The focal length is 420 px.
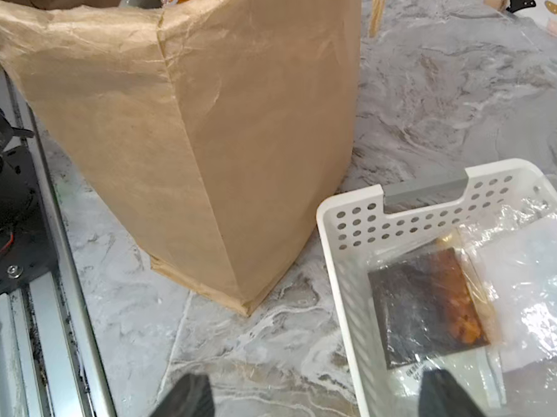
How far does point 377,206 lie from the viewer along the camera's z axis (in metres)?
0.379

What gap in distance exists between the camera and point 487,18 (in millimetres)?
626

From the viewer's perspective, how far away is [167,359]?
15.95 inches

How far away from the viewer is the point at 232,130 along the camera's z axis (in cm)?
26.5

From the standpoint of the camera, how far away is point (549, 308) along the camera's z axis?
31.1cm

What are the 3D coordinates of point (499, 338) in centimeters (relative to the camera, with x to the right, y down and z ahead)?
(17.1, 9.2, 32.2)

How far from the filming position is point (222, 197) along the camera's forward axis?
11.83 inches

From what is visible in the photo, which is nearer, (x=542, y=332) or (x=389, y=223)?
(x=542, y=332)

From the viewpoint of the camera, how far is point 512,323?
12.67 inches

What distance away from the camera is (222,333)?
410mm

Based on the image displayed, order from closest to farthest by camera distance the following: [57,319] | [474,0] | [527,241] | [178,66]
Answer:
[178,66] → [527,241] → [57,319] → [474,0]

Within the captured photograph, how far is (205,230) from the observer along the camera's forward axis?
1.075 ft

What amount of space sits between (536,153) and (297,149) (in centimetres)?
33.1

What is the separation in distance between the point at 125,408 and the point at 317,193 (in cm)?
23.4

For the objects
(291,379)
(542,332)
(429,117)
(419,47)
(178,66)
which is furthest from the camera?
(419,47)

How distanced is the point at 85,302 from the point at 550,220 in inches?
17.21

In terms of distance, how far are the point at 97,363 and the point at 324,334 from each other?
0.206 meters

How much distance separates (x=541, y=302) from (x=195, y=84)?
29.4 cm

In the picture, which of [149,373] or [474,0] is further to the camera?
[474,0]

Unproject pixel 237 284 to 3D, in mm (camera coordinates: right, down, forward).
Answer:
(-33, 58, 374)

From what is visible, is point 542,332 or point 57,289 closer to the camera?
point 542,332

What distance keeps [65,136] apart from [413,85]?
1.435 feet

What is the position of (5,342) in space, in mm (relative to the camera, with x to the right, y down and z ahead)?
(-251, 112, 434)
